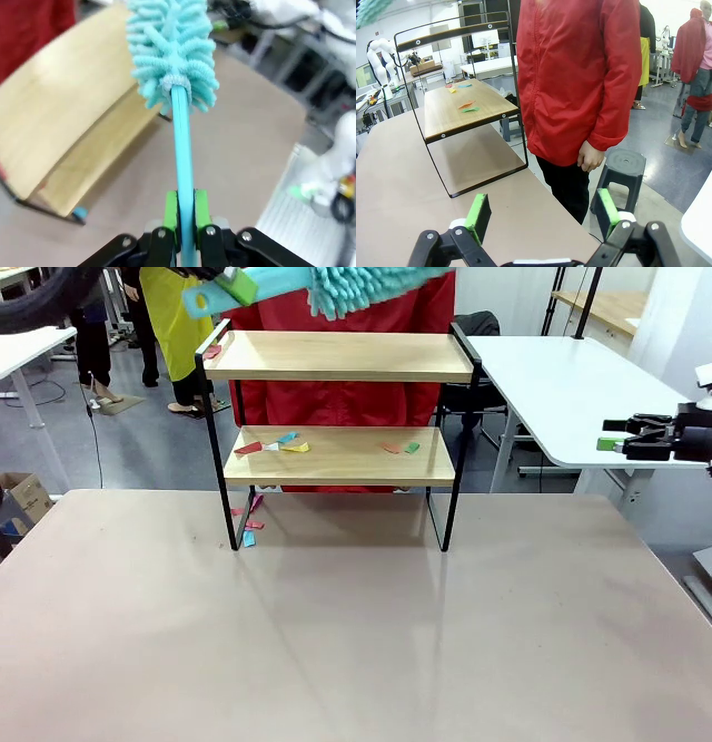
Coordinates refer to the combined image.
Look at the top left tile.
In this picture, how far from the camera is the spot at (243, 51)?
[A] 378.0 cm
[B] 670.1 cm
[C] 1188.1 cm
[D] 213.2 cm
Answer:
D
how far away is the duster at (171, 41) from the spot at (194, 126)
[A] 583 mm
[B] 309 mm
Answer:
A
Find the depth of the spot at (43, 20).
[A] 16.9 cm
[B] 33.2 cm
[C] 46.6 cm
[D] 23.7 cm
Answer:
C
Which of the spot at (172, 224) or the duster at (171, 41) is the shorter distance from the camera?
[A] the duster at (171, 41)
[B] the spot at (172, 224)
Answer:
B
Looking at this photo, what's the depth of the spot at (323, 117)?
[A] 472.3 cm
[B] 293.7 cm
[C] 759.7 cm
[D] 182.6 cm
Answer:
D
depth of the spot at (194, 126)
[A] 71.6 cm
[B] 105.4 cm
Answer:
A
